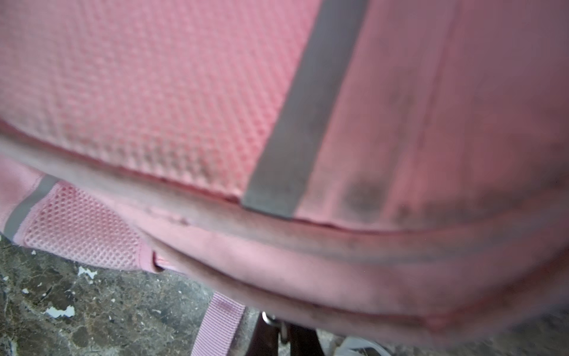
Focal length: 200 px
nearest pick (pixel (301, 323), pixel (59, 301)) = pixel (301, 323)
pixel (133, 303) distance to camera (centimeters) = 15.8
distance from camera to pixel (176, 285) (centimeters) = 15.1
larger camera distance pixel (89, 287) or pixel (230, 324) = pixel (89, 287)
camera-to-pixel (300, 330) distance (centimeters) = 6.5
